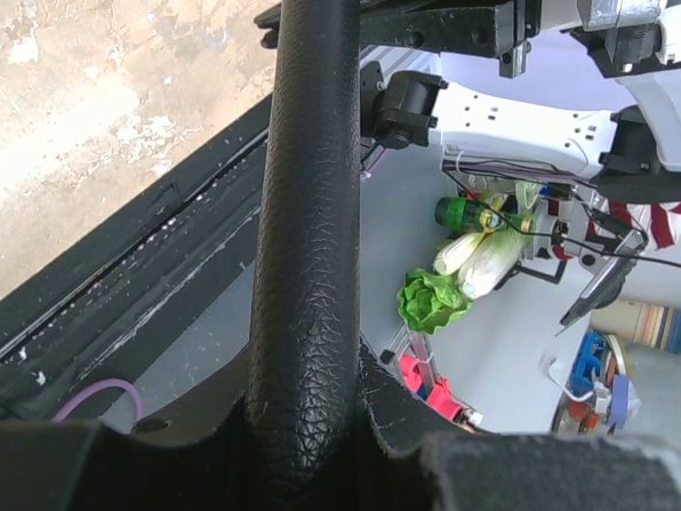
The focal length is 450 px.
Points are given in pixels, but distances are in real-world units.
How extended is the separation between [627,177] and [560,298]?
97.50 inches

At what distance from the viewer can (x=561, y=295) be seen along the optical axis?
2697mm

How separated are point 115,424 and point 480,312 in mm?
2512

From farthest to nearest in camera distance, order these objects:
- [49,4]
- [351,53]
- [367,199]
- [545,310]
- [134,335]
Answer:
1. [545,310]
2. [367,199]
3. [134,335]
4. [49,4]
5. [351,53]

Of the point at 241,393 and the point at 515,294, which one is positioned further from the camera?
the point at 515,294

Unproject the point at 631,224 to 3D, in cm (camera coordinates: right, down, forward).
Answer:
(44.5, -4.7, 67.7)

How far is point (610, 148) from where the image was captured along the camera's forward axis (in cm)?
47.4

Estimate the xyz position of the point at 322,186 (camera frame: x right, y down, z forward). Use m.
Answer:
(-0.004, -0.014, 0.093)

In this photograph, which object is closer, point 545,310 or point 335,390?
point 335,390

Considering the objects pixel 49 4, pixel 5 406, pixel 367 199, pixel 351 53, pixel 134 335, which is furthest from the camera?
pixel 367 199

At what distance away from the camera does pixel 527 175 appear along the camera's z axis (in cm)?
80.7

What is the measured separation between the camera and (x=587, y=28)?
0.160 meters

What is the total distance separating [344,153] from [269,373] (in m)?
0.050

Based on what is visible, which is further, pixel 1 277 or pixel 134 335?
pixel 134 335

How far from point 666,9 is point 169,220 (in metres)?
0.420

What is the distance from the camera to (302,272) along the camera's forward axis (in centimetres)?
8.4

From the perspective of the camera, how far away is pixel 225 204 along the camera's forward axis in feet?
1.659

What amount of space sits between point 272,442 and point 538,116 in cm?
51.5

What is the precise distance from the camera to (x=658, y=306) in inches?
98.57

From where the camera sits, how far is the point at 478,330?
2632 mm

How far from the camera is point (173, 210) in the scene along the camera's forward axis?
45.8cm

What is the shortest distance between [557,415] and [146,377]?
7.866 ft

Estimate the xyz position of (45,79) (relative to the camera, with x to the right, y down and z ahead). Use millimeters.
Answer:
(-230, -137, 342)
